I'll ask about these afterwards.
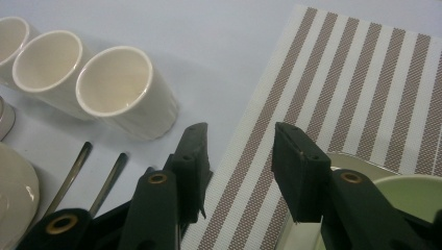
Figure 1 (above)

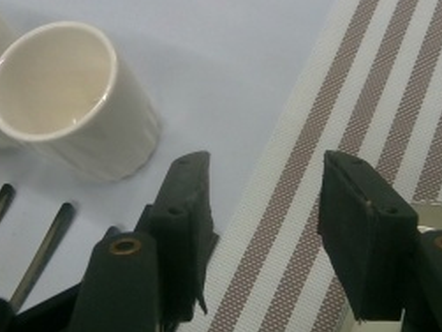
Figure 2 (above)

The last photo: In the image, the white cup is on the left.
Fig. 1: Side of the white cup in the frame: left.
